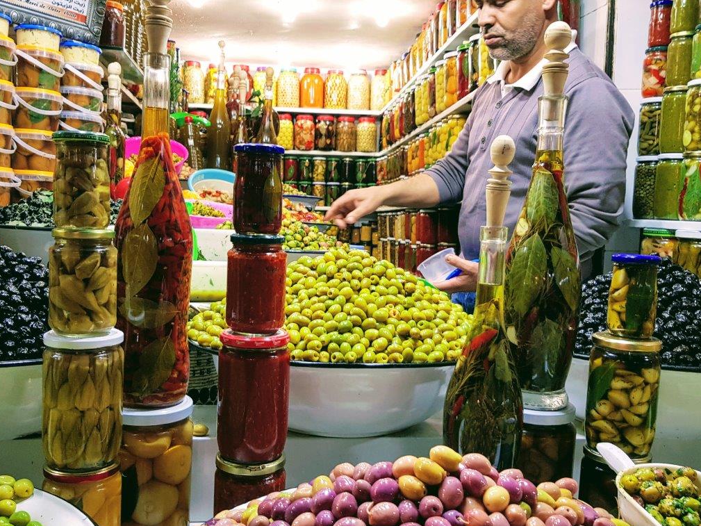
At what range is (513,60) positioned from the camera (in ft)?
8.66

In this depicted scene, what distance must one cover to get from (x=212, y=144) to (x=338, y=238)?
3.74 m

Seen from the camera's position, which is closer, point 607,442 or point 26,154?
point 607,442

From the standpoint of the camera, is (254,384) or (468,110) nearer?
(254,384)

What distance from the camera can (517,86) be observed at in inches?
100.0

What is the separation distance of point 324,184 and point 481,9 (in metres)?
4.61

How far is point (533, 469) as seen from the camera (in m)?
0.82

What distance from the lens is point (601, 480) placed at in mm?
829

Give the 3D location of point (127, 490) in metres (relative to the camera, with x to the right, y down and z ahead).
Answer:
(-0.26, 0.26, 0.74)

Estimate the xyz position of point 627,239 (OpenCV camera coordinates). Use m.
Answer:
(1.26, -0.11, 2.99)

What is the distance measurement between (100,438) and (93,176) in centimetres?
28

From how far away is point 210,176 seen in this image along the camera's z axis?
9.48 ft

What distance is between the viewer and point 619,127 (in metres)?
2.19

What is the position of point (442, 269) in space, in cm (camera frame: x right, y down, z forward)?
(23, 2, 165)

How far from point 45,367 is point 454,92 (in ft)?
11.6

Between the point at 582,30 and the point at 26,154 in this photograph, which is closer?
the point at 26,154

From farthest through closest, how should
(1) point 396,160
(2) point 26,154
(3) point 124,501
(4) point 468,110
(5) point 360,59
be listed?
(5) point 360,59, (1) point 396,160, (4) point 468,110, (2) point 26,154, (3) point 124,501

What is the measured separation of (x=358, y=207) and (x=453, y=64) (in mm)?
2601

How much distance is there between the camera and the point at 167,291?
0.76 meters

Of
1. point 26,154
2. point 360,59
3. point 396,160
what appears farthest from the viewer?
point 360,59

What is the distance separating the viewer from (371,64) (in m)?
8.10

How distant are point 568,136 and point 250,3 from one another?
4383 mm

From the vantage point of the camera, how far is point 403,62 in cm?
607
